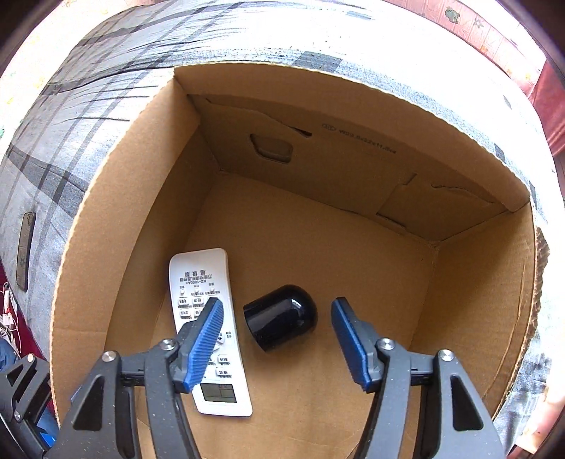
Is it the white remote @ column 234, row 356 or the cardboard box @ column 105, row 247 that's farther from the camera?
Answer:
the white remote
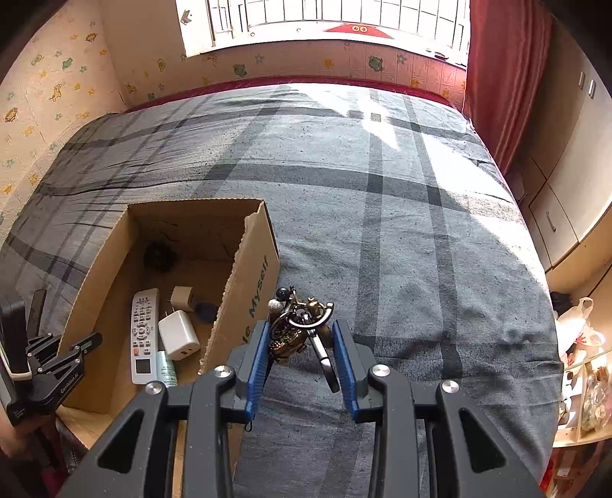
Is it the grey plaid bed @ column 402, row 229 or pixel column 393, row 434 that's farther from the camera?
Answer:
the grey plaid bed @ column 402, row 229
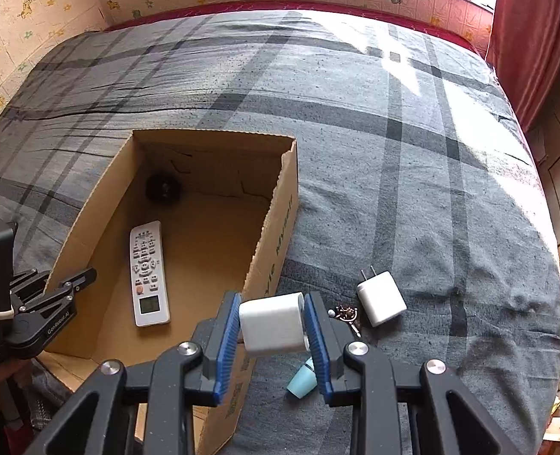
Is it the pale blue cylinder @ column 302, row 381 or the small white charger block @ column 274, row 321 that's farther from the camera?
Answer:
the pale blue cylinder
